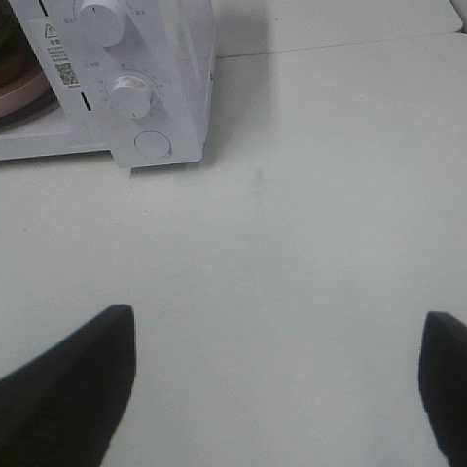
Would the dial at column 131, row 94 be on the right or left hand side of a person facing the camera head-on? Answer: right
Of the two sideways gaps around the round button at column 153, row 145, is the gap to the left border the larger one? Answer: no
